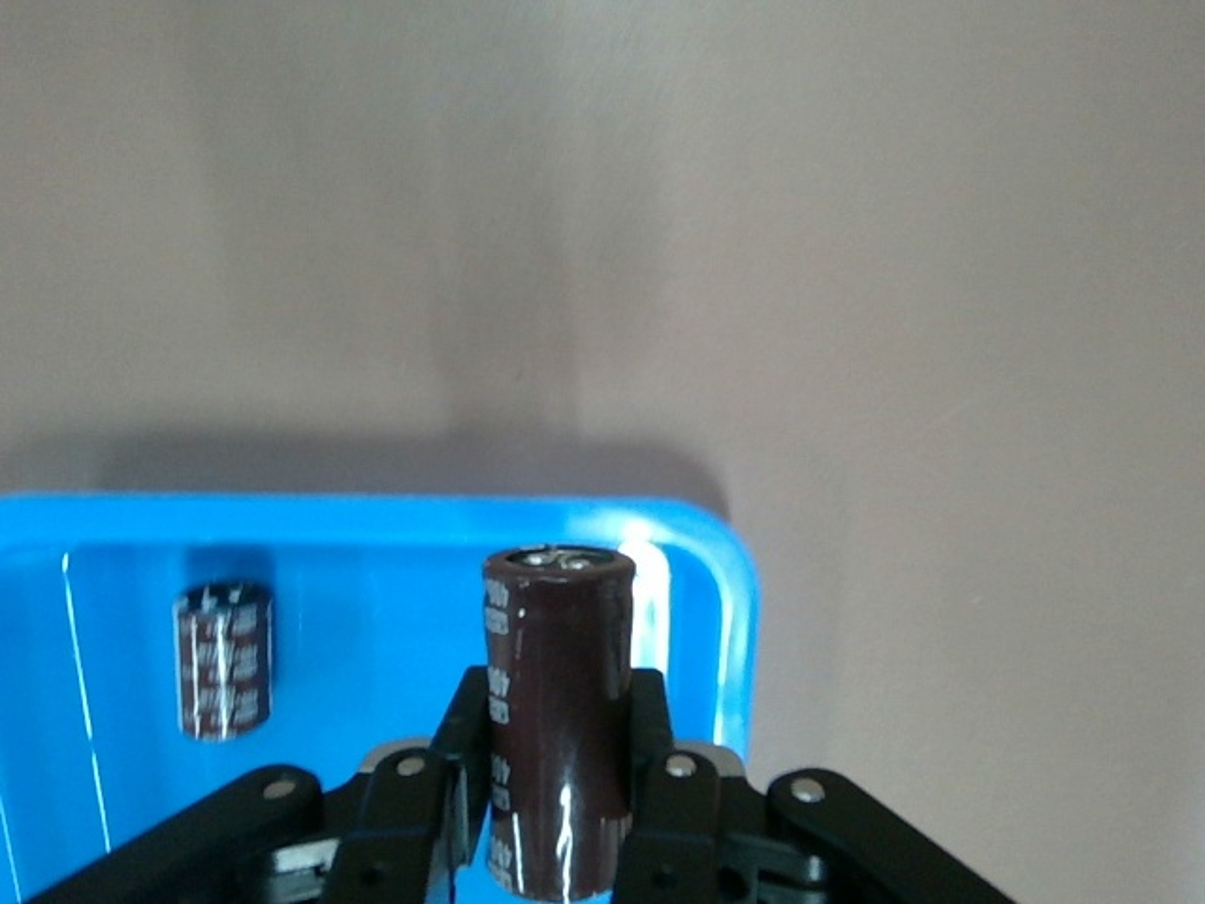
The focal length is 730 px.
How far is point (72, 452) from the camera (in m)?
0.246
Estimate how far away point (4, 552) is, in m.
0.218
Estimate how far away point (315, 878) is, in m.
0.106
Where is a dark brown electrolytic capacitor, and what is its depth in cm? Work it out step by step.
Pixel: (556, 716)
Edge pixels: (490, 724), (629, 724)
Apparent size = 629 - 490 = 139 px
True size: about 2.6 cm
Distance from the camera = focal length * true size / apparent size = 730 * 2.6 / 139 = 13.7 cm
